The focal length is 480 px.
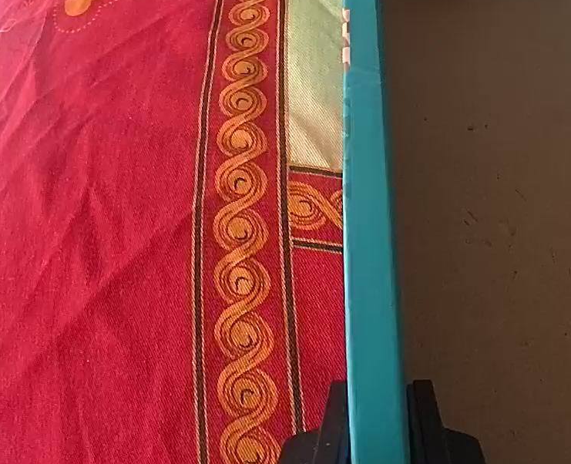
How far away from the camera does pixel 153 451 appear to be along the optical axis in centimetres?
12.2

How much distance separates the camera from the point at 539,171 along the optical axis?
0.470 feet

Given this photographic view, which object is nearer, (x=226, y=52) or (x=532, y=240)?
(x=532, y=240)

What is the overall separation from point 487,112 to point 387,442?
126mm

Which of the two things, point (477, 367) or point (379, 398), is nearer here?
point (379, 398)

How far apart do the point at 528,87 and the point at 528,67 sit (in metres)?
0.01

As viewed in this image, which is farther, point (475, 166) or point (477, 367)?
point (475, 166)

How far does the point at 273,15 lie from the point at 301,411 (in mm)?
150

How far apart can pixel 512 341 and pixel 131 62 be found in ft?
0.57

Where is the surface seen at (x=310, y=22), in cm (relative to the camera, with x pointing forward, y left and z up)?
(17.8, -0.7, 8.4)

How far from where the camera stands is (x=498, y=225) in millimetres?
138

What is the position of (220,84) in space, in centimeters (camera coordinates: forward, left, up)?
(16.9, 2.5, 5.4)

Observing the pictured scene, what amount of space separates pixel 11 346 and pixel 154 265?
0.06 metres

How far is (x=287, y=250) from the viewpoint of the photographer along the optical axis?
0.14m

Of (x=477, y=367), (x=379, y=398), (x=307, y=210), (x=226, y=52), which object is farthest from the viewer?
(x=226, y=52)

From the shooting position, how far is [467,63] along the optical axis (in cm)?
16.4

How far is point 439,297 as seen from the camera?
5.17 inches

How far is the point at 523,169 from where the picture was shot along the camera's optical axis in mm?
144

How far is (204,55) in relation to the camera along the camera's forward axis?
6.96 inches

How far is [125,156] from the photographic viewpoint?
0.530 feet

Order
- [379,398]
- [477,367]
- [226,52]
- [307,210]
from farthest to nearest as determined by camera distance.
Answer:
1. [226,52]
2. [307,210]
3. [477,367]
4. [379,398]

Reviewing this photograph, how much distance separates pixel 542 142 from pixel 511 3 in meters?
0.08

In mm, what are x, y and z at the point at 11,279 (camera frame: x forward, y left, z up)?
(148, 99, -14)
